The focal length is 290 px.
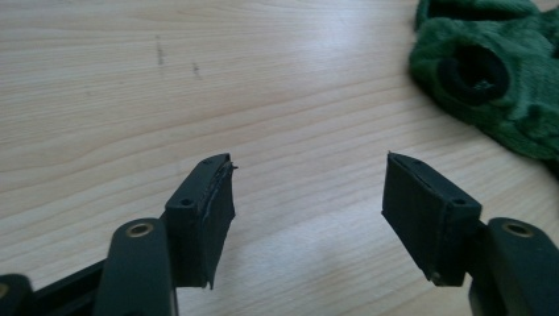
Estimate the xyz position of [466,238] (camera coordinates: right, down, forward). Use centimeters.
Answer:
(4.7, 2.0, 7.1)

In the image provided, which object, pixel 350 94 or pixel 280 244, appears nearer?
pixel 280 244

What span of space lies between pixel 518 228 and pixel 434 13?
220 millimetres

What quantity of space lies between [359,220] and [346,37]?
14.3 cm

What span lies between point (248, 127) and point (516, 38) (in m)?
0.198

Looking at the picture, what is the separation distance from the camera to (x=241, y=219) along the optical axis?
0.138 m

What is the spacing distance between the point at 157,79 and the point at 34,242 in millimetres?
106

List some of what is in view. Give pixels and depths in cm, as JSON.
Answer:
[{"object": "garment", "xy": [492, 73], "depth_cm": 14.9}]

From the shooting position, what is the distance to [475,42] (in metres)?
0.162

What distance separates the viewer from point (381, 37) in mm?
220

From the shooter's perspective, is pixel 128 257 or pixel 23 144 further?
pixel 23 144

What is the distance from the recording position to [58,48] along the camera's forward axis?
183 millimetres

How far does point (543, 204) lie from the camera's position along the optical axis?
158 mm

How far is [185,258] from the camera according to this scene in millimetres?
69

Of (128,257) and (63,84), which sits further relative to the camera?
(63,84)

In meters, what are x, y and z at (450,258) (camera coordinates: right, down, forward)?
(0.044, 0.026, 0.073)

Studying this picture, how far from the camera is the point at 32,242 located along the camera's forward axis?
124mm

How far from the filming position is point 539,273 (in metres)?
0.053
